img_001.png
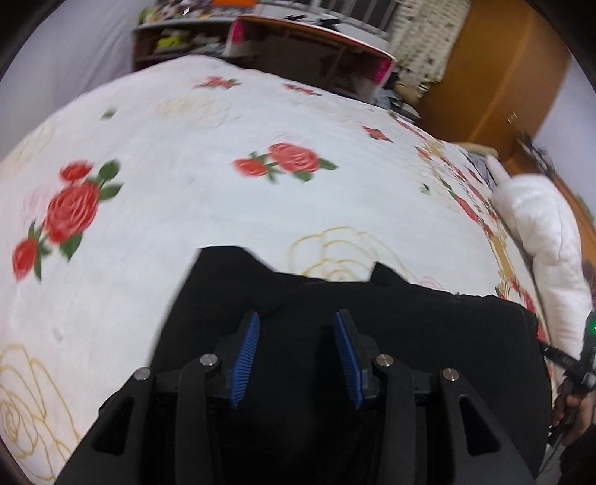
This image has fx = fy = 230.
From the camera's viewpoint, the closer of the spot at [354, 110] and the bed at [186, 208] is the bed at [186, 208].
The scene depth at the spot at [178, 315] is 13.8 centimetres.
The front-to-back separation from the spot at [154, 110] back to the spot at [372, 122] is 35.5 centimetres.
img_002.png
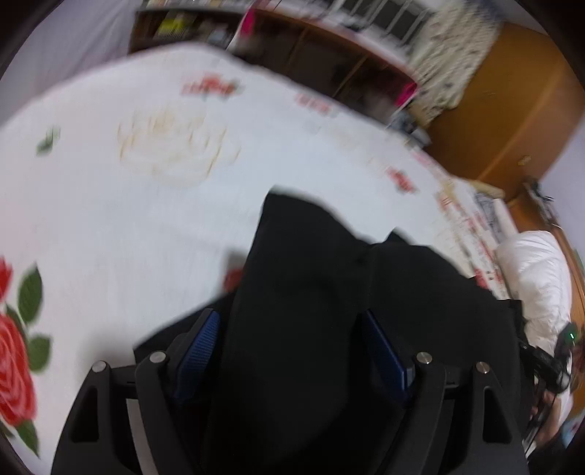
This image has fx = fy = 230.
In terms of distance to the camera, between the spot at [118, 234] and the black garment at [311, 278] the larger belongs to the spot at [118, 234].
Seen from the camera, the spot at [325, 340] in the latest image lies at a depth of 10.0 centimetres.
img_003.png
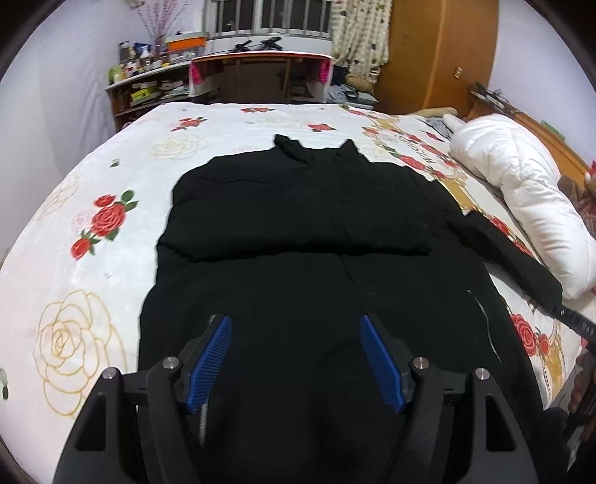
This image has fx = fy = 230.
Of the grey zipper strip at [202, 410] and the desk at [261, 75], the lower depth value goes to the grey zipper strip.
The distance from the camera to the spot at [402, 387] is 5.9 centimetres.
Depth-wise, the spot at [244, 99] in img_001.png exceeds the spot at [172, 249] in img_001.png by 27.0 centimetres.
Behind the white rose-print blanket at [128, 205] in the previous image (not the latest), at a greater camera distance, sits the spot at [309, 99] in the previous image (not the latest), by 40.7 centimetres.
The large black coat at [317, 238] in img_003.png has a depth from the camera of 29.1 centimetres.
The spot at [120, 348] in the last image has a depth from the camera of 19.2 centimetres.
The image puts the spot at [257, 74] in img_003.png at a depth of 147.4 centimetres.
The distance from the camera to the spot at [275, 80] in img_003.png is 153.1 centimetres.
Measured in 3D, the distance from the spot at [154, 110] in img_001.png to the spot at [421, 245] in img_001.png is 53.3 centimetres.
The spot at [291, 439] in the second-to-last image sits 6.9 centimetres from the camera.
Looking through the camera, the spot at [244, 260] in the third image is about 27.3 centimetres away.
